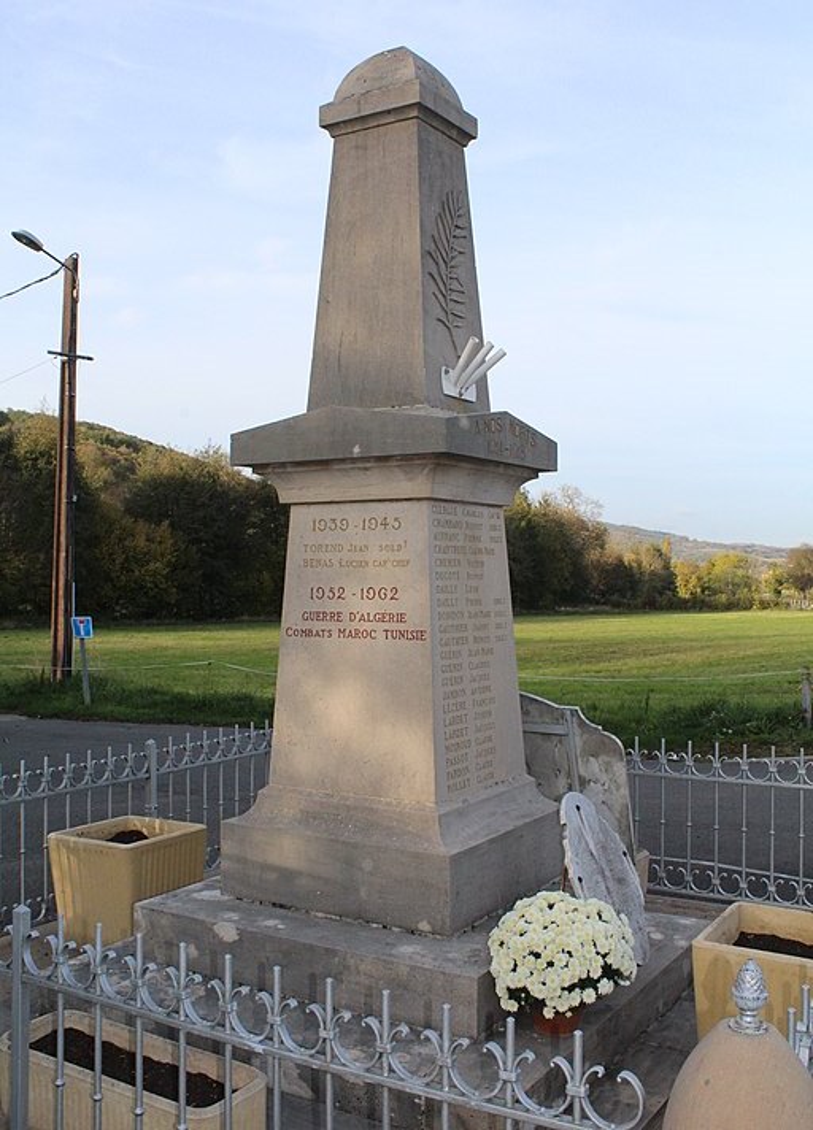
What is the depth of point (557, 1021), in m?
4.168
